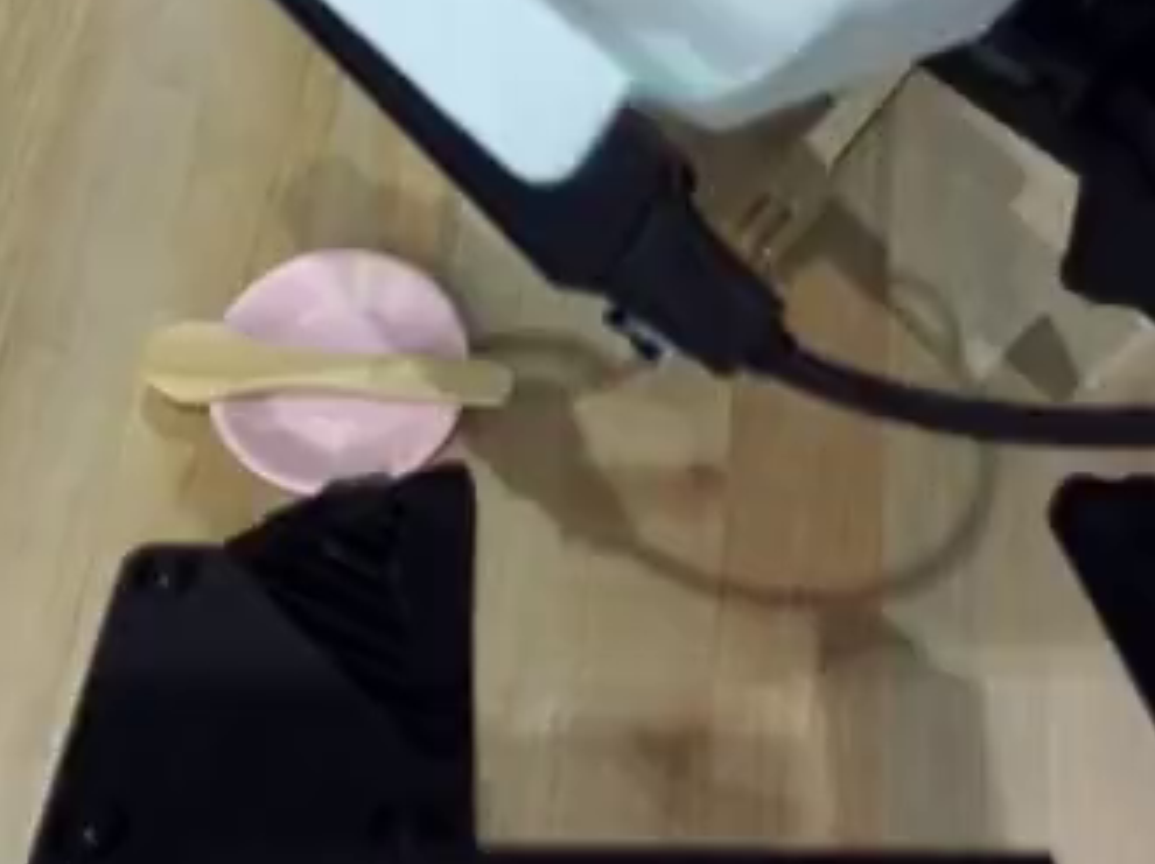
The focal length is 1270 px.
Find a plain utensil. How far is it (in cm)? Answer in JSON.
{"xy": [323, 372], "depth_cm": 37.9}
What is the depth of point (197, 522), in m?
0.381
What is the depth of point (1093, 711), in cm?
34.9
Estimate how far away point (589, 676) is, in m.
0.359
